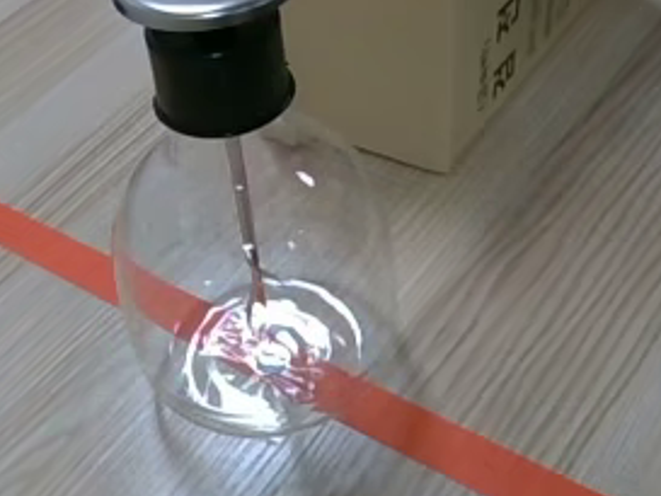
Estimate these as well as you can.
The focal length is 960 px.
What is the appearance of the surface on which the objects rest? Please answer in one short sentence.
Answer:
The surface is greyish-beige with a streaked, wood-grain pattern.
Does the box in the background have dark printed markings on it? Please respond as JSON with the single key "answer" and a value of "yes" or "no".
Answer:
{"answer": "yes"}
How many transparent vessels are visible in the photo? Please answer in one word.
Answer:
One
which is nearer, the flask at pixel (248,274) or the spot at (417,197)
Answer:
the flask at pixel (248,274)
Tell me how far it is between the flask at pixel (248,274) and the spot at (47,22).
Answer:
31.1 cm
